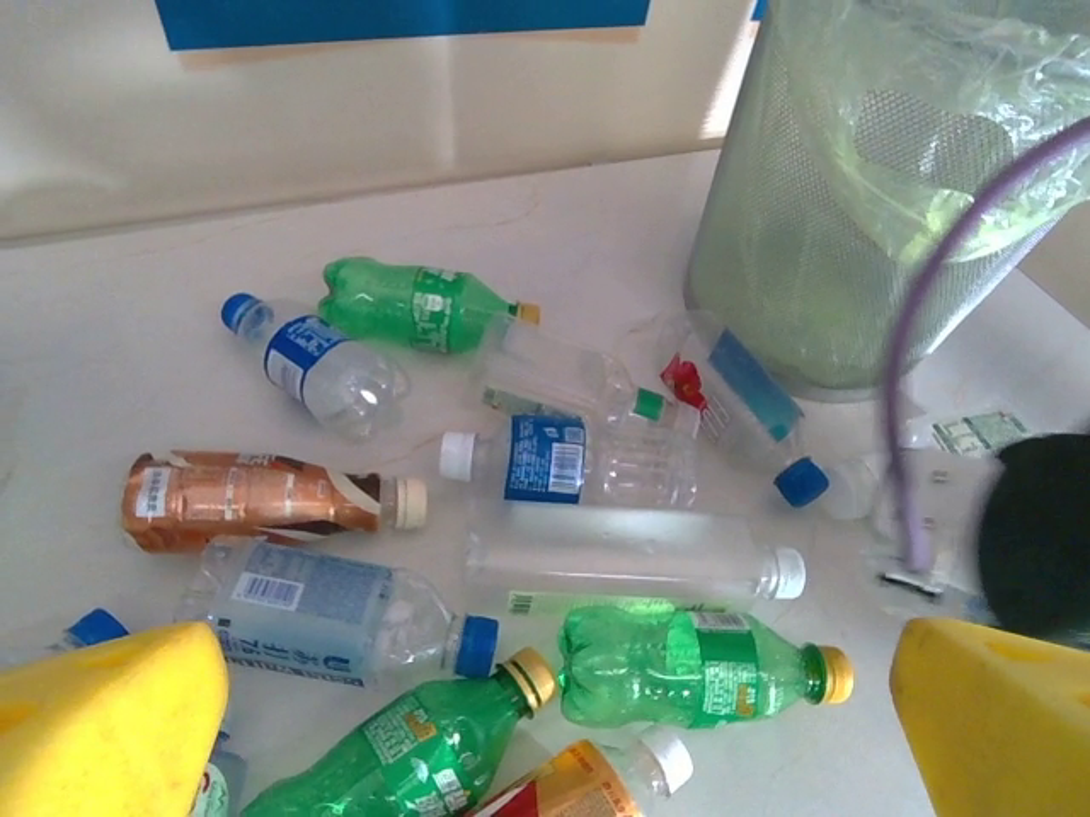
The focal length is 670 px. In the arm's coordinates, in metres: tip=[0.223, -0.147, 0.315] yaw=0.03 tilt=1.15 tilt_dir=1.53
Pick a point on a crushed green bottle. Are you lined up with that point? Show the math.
Crushed green bottle: at (690, 671)
Spot straight below the gripper: below the picture
Gap right in the picture: about 0.105 m
Gap up in the picture: about 0.080 m
Picture right, in the arm's axes = (cos(yaw), sin(yaw)) = (cos(0.03), sin(0.03)) = (1.000, 0.030)
Picture up, in the arm's axes = (-sin(yaw), cos(yaw)) = (-0.030, 1.000)
Move = gap right * picture right + gap up * picture up = 0.105 * (1.000, 0.030) + 0.080 * (-0.030, 1.000) = (0.103, 0.083) m
New position = tip + move = (0.223, -0.147) + (0.103, 0.083) = (0.326, -0.064) m
Distance to move = sqrt(0.103^2 + 0.083^2) = 0.132 m
Lined up (within 0.02 m)? 0.132 >= 0.02, so no
